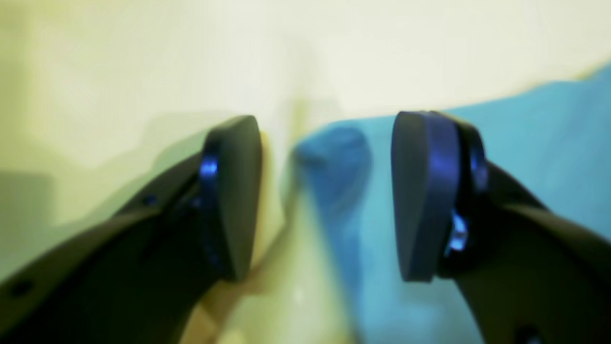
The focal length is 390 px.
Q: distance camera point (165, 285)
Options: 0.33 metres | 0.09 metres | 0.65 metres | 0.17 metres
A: 0.09 metres
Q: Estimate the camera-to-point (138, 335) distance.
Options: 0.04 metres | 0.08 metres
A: 0.08 metres
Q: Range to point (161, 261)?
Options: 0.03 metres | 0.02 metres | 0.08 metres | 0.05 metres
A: 0.08 metres
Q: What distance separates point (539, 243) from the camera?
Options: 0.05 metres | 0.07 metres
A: 0.07 metres
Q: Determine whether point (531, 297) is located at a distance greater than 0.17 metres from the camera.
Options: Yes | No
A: No
